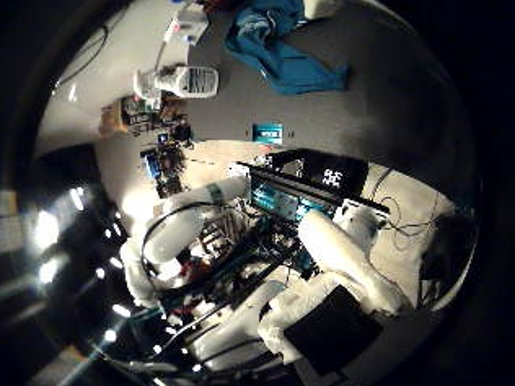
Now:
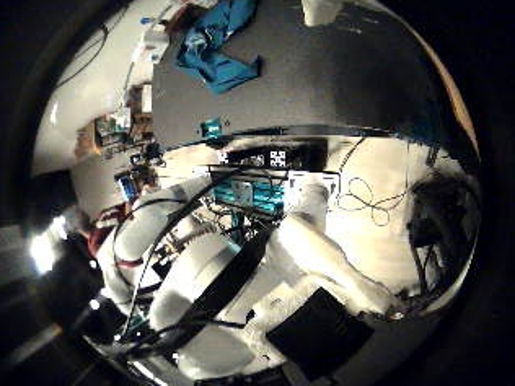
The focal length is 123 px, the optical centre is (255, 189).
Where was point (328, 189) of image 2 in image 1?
[377, 226]
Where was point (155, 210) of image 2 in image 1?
[191, 215]
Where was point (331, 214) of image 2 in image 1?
hidden
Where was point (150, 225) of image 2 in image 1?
[185, 231]
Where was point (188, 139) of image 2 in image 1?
[233, 137]
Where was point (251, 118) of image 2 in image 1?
[326, 138]
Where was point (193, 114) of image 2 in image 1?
[245, 112]
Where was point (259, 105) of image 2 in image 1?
[339, 126]
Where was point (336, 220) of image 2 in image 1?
hidden
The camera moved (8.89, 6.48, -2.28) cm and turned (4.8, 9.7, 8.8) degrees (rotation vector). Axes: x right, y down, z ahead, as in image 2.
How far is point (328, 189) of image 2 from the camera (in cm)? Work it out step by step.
In image 1: (377, 226)
Lens distortion: too large to triangulate
Depth ≈ 28.0 cm
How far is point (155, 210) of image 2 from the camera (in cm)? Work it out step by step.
In image 1: (191, 215)
Lens distortion: too large to triangulate
Depth ≈ 30.4 cm
